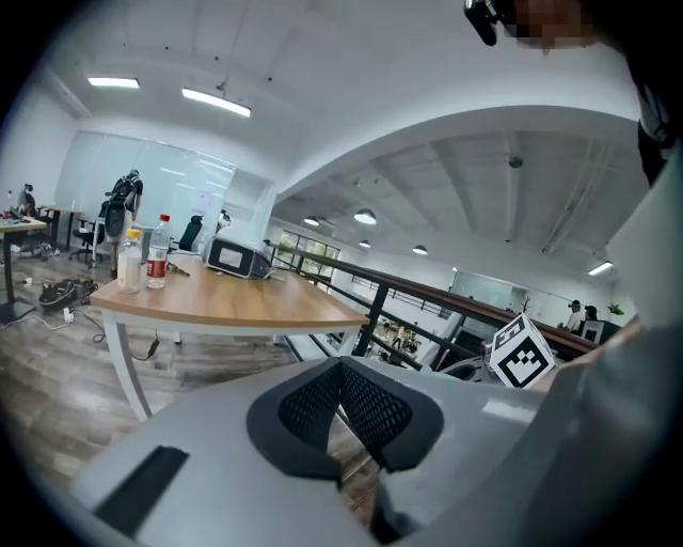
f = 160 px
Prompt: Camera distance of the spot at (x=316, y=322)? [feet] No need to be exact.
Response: 2

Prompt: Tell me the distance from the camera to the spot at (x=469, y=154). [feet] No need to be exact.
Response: 7

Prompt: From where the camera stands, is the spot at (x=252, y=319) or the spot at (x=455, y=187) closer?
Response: spot at (x=252, y=319)

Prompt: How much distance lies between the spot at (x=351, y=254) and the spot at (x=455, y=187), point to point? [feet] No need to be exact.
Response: 19

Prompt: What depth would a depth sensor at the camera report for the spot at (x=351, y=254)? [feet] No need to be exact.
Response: 27

